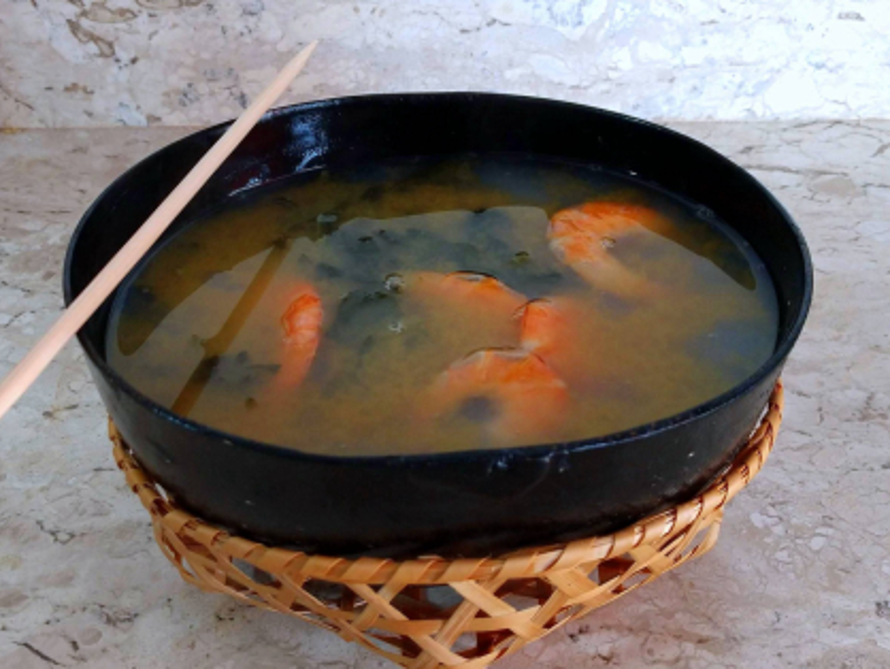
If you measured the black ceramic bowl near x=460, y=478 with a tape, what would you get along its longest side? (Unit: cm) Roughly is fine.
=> 20 cm
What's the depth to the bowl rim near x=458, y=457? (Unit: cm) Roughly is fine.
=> 39 cm
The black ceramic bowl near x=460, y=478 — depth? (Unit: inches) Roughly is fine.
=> 16 in
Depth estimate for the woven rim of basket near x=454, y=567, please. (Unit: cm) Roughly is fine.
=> 41 cm
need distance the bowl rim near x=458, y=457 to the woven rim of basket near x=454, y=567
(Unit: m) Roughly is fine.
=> 0.04 m
